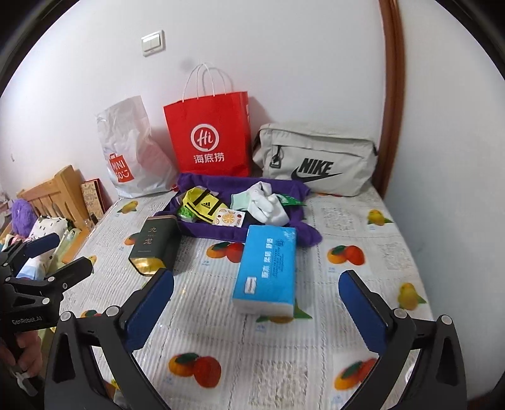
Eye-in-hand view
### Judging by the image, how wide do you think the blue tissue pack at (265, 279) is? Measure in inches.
Roughly 3.3in.

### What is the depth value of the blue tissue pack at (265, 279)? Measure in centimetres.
Estimated at 27.1cm.

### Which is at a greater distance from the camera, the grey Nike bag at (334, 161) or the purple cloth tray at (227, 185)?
The purple cloth tray lies farther out.

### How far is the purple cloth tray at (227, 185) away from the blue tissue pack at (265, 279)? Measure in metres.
Just about 0.353m.

